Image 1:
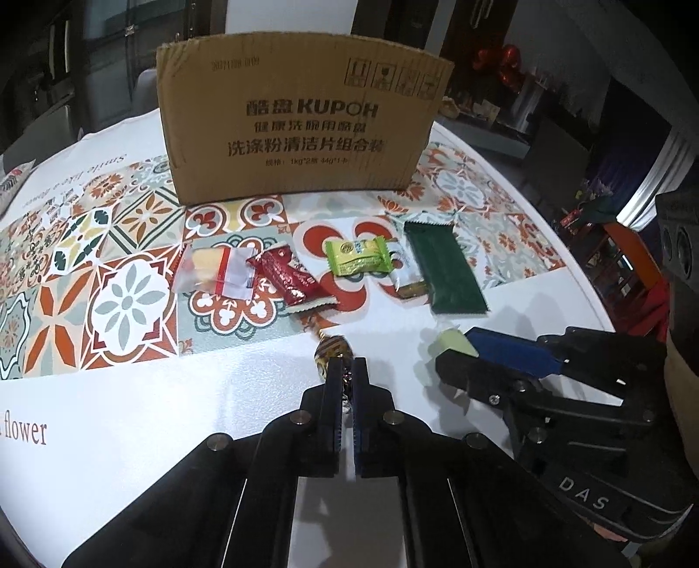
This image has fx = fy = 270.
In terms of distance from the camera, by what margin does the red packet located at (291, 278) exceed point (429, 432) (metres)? 0.090
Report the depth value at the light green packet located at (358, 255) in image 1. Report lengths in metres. 0.190
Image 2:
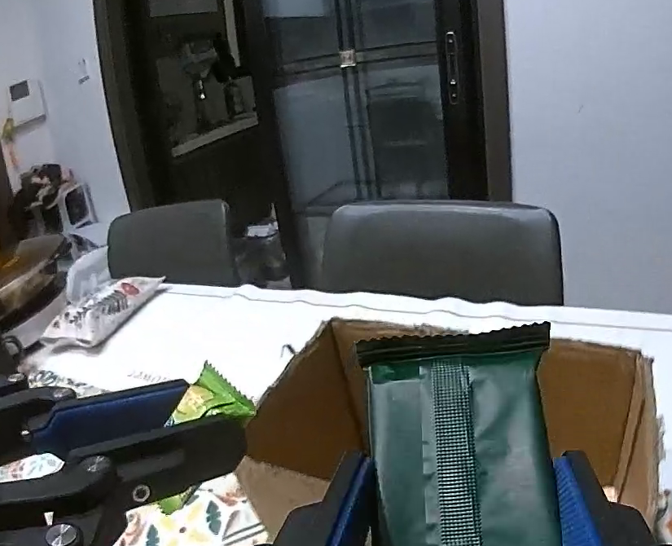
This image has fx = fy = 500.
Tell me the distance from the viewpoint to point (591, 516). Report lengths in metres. 0.075
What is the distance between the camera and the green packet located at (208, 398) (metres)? 0.152
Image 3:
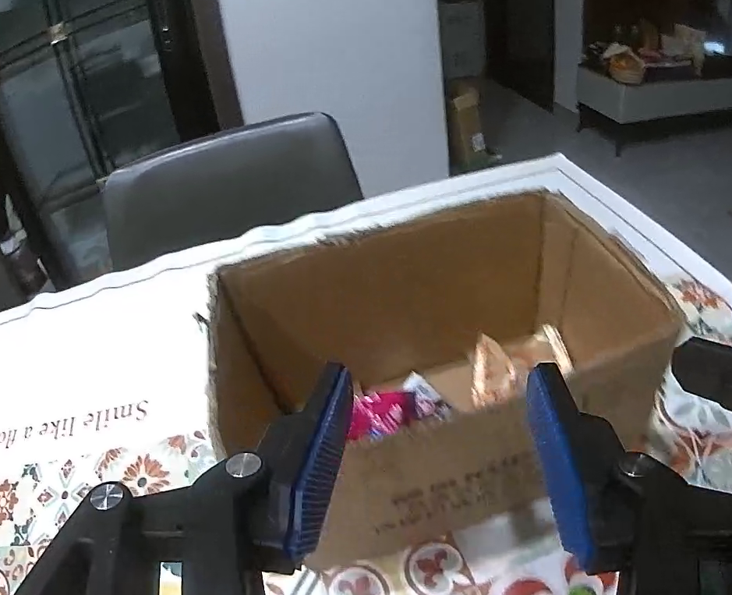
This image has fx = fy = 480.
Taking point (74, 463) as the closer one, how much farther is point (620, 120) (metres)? 1.587
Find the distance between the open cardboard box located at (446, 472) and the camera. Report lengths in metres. 0.217
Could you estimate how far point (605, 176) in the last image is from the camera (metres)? 1.943
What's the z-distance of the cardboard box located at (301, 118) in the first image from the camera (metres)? 0.170
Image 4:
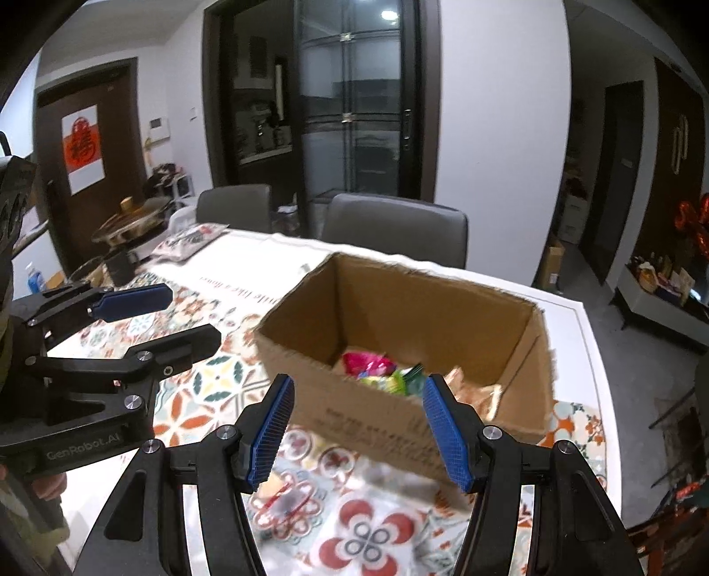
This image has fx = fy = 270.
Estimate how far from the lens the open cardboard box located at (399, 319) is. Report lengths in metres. 0.318
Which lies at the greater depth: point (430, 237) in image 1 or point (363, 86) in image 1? point (430, 237) in image 1
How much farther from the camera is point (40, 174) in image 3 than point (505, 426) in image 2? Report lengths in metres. 1.157
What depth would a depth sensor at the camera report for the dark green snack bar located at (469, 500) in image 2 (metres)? 0.098
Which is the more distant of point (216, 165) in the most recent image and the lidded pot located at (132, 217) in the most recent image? point (216, 165) in the most recent image
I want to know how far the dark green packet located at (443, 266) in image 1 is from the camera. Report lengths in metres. 0.200
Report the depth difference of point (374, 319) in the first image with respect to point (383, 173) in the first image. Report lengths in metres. -0.065
